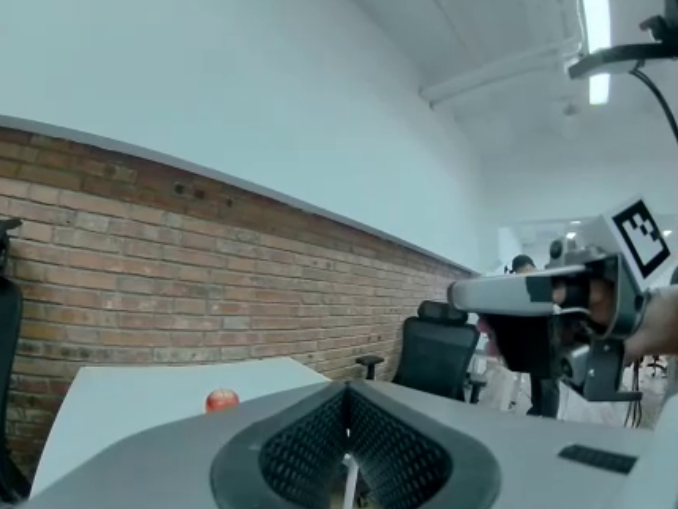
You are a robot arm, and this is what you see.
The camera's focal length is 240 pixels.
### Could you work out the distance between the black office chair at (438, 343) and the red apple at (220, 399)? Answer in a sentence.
As the crow flies, the black office chair at (438, 343) to the red apple at (220, 399) is 1351 millimeters.

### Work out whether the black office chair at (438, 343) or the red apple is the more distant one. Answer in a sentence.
Seen from the camera, of the black office chair at (438, 343) and the red apple the further one is the black office chair.

